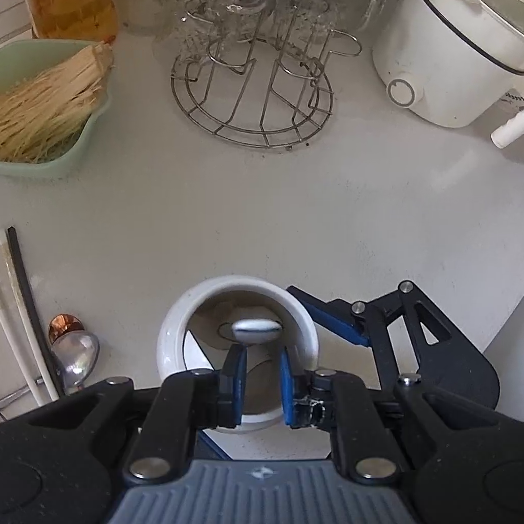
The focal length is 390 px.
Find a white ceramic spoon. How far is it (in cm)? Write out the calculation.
Position in the image: (257, 330)
Endpoints: (231, 332), (281, 331)
Span in pixels = sqrt((281 - 231)**2 + (332 - 331)**2) = 50 px
Physical span ~ 2.0 cm
Depth = focal length * physical span / span in pixels = 390 * 2.0 / 50 = 15.6 cm
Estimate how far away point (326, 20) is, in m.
0.312
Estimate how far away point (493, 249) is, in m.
0.383
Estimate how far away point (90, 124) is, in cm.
24.8
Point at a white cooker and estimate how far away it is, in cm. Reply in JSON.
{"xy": [459, 45], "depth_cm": 29.4}
